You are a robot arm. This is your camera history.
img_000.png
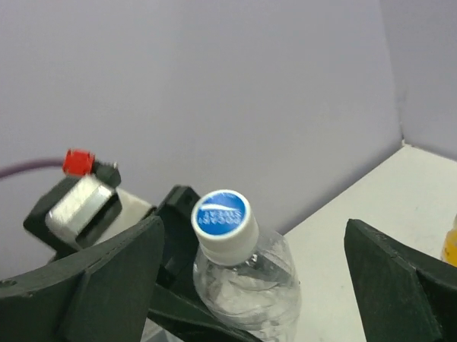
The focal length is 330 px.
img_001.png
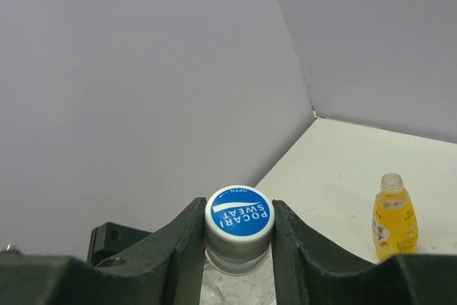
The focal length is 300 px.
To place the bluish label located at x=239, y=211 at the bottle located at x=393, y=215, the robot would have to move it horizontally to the right in the image.
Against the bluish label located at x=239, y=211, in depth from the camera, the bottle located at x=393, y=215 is farther.
